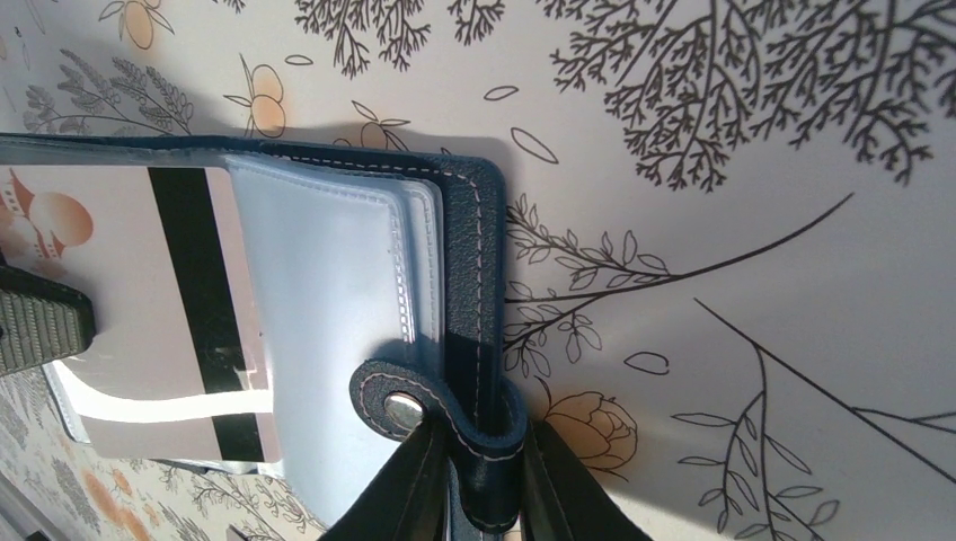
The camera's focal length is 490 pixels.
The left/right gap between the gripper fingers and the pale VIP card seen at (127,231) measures 8.4 centimeters left.
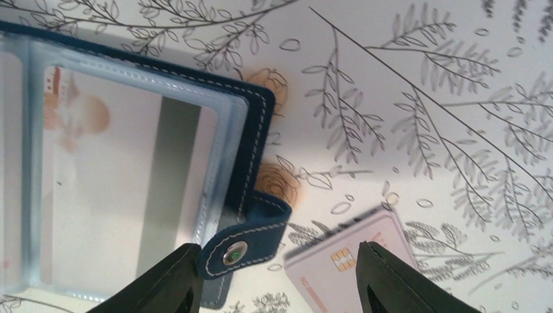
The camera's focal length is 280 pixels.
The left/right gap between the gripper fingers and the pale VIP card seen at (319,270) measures 1.7 centimeters right.
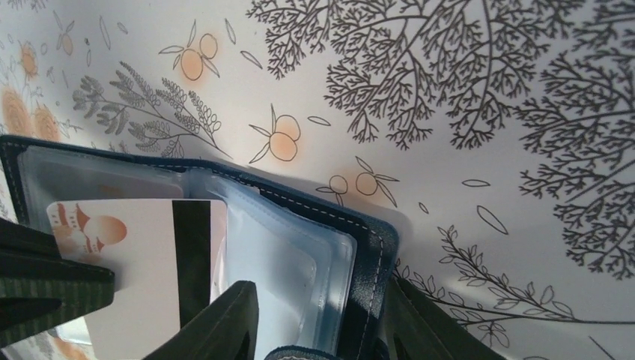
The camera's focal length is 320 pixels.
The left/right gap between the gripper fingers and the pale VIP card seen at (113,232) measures 7.5 centimeters left.
